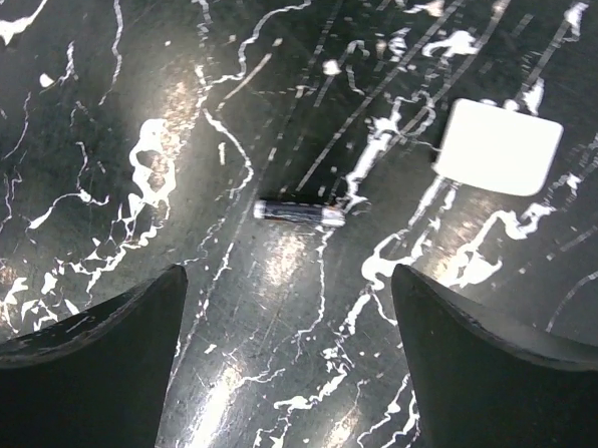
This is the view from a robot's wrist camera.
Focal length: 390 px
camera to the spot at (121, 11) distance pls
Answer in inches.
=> 6.8 in
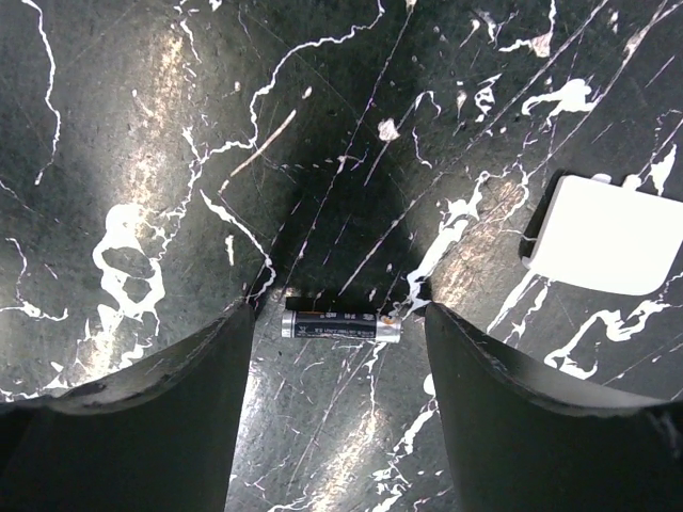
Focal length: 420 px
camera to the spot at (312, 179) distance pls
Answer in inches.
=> 5.2 in
